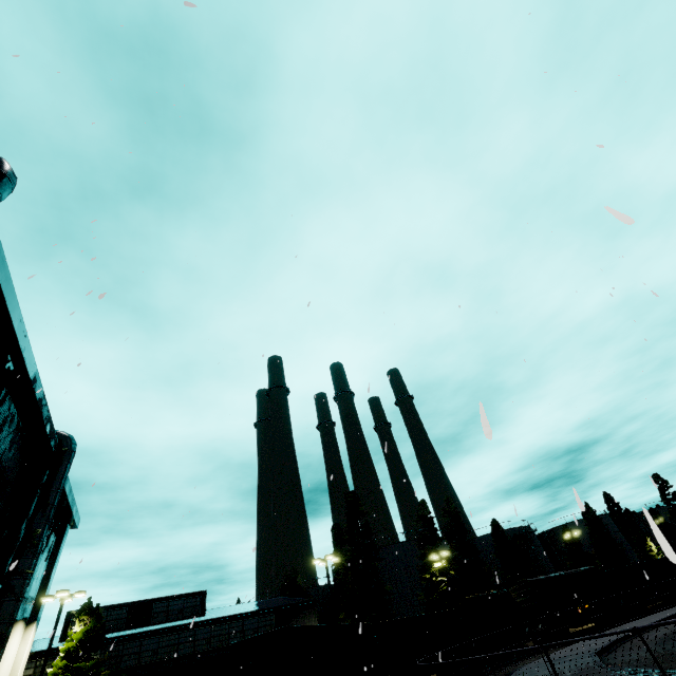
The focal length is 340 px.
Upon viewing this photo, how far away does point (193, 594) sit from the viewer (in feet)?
104

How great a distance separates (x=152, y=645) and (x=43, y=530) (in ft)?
54.1

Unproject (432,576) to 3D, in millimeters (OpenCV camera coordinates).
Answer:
(11065, 27879, 39562)

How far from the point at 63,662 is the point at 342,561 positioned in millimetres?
29508

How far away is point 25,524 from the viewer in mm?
19031

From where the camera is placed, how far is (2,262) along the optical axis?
12.5m

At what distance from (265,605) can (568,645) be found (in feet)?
90.5

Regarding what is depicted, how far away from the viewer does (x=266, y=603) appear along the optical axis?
3500 cm

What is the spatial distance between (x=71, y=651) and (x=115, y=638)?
191 inches

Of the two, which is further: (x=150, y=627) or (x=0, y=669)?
(x=150, y=627)

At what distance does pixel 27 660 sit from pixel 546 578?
44.2 m

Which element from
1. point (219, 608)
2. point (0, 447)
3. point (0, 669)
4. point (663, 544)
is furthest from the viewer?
point (219, 608)

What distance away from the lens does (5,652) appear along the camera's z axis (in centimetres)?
1997

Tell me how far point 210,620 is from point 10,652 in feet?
42.9

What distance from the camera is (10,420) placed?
55.1ft

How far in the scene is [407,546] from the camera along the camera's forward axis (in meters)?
46.8

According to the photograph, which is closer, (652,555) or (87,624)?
(87,624)

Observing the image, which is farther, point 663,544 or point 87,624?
point 87,624

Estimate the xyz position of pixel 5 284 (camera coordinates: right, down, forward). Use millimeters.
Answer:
(-12723, -2043, 12945)

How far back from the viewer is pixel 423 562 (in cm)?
4578

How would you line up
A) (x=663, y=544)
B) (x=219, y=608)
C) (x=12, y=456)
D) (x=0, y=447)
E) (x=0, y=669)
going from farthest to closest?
(x=219, y=608), (x=0, y=669), (x=12, y=456), (x=0, y=447), (x=663, y=544)

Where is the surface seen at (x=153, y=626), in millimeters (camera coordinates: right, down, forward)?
(-15618, 24479, 28641)

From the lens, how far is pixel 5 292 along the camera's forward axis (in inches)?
512
